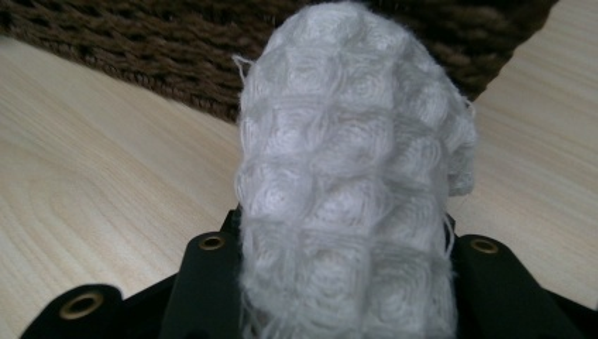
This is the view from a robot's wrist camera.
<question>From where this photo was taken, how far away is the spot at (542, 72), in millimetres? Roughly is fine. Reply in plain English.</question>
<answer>I'd say 158 millimeters.</answer>
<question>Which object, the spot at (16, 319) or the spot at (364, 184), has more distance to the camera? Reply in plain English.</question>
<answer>The spot at (16, 319), by depth.</answer>
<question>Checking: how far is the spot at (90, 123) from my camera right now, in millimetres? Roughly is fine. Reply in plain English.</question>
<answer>About 154 millimeters.</answer>
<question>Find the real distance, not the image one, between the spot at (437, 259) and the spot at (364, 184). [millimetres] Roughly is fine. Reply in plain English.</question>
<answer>About 22 millimeters, straight-line.</answer>
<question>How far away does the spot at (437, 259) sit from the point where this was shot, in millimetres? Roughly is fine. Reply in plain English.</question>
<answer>I'd say 64 millimeters.</answer>
